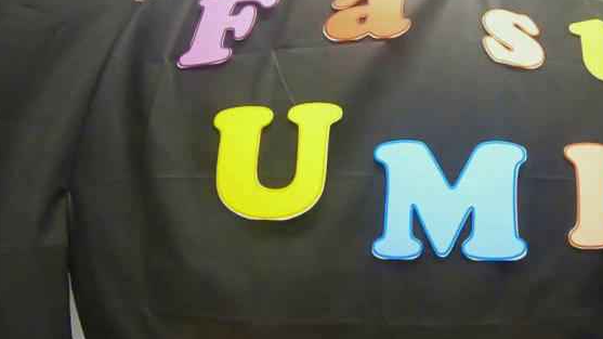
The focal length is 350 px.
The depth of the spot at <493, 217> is 65.5 centimetres.
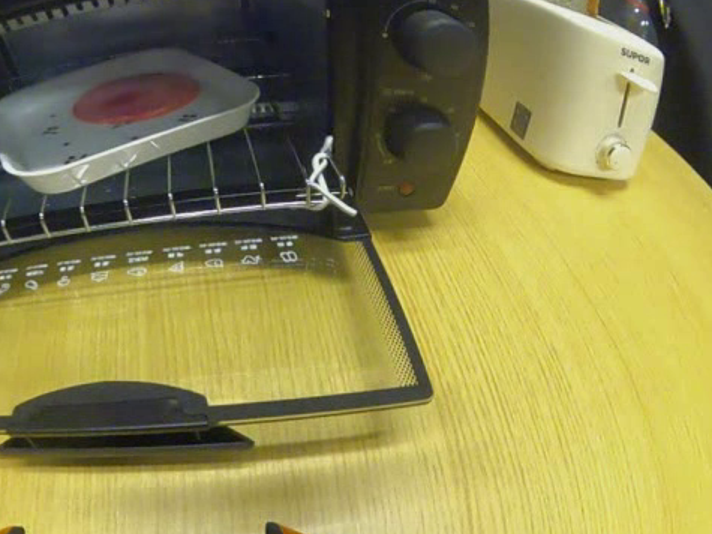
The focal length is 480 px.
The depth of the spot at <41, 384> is 18.5 centimetres.
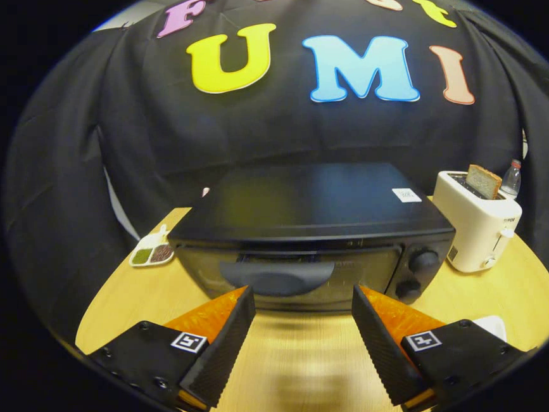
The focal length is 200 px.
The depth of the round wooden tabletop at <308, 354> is 20.2 centimetres.
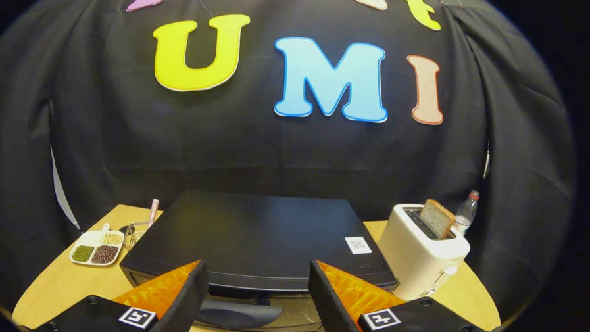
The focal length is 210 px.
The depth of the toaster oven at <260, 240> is 24.8 centimetres.
